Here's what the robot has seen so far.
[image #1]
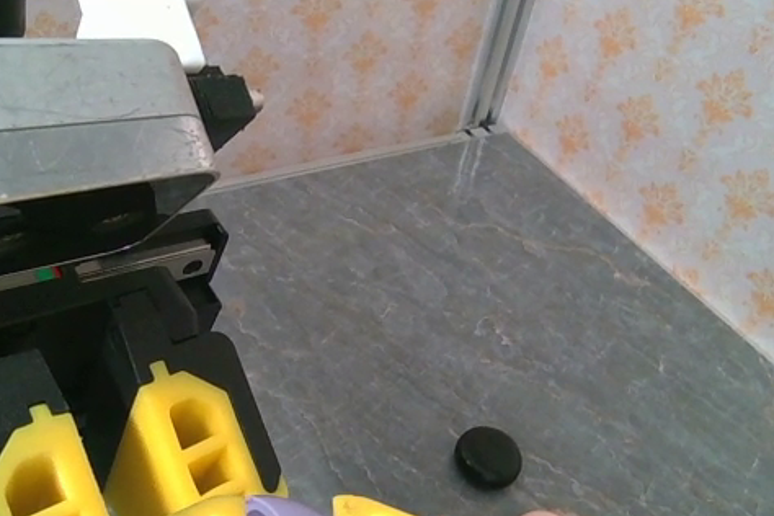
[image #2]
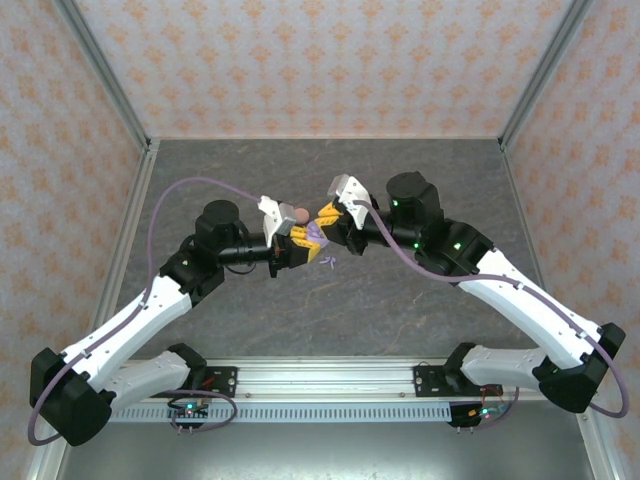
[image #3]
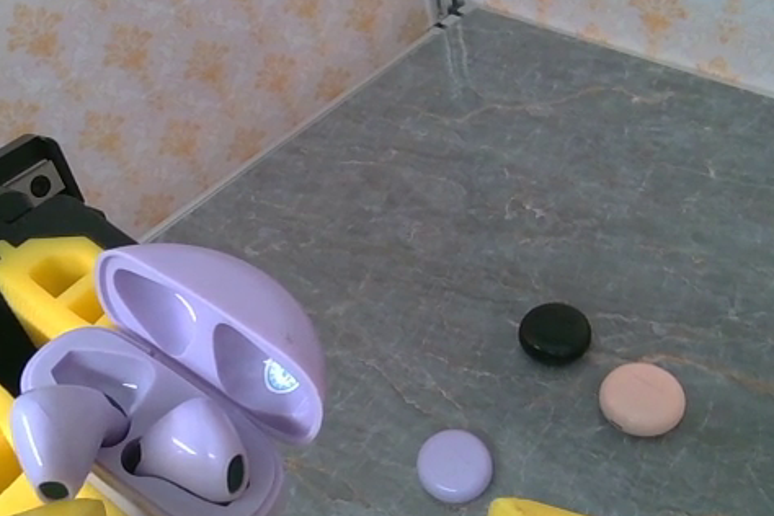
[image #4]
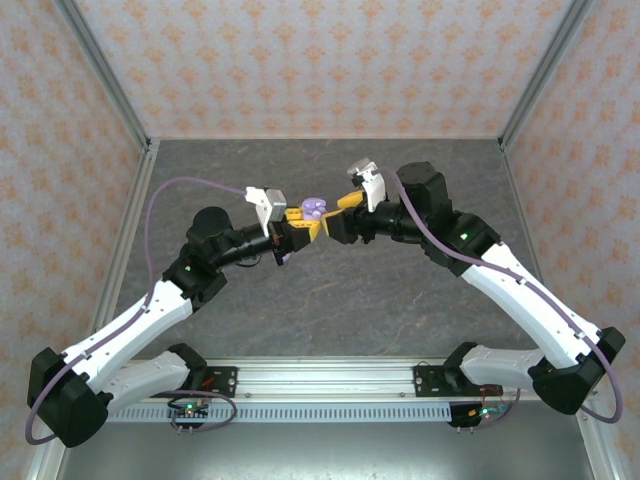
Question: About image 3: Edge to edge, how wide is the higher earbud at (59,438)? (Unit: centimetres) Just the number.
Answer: 1.5

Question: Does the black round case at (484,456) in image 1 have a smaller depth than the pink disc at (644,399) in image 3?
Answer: nope

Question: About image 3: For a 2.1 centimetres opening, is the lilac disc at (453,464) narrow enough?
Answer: nope

